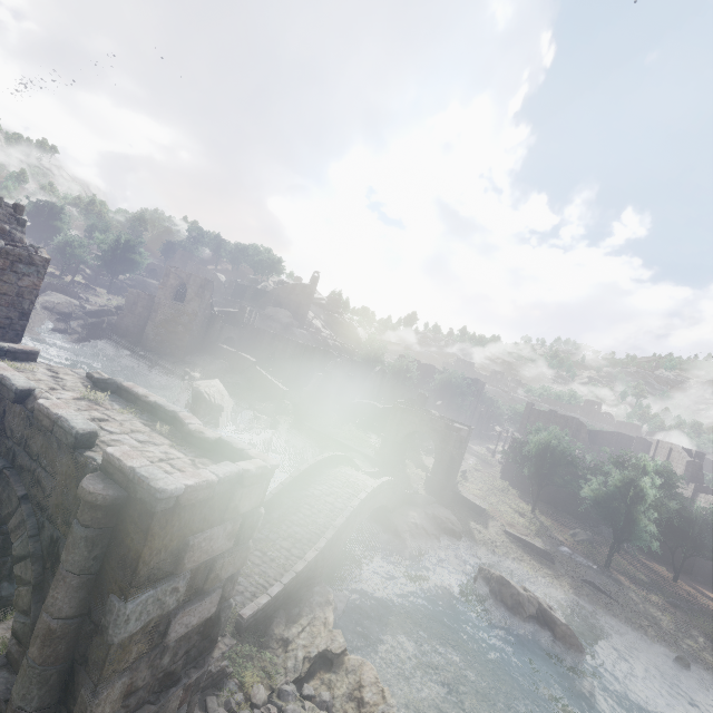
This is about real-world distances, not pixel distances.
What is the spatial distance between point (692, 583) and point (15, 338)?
2131 inches

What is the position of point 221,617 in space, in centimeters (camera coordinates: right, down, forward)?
(-253, 488, 666)

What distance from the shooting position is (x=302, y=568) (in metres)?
14.5

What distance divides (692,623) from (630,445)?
55036mm

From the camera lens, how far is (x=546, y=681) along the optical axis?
17.0 meters

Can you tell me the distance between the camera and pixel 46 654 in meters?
4.75

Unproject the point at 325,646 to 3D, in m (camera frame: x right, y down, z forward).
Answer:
(-1.05, 9.95, 12.23)

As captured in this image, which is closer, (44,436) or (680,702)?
(44,436)

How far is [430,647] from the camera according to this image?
53.8 feet

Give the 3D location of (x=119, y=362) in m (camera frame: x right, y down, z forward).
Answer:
(-27.68, 0.72, 41.69)

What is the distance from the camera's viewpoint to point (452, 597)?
819 inches

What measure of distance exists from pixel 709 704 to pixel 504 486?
2254cm

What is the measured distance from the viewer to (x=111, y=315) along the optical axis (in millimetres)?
52156

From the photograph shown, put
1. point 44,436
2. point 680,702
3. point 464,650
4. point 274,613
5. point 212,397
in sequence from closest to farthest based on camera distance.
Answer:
point 44,436 → point 274,613 → point 464,650 → point 680,702 → point 212,397

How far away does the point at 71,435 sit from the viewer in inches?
218

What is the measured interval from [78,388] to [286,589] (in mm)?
10671

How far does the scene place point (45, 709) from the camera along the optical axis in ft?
15.9

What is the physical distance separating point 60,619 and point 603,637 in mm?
29270

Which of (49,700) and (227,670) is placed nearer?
(49,700)

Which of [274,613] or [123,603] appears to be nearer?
[123,603]

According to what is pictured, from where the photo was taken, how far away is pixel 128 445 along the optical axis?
248 inches

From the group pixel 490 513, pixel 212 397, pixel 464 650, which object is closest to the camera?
pixel 464 650

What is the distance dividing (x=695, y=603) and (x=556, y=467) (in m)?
13.7
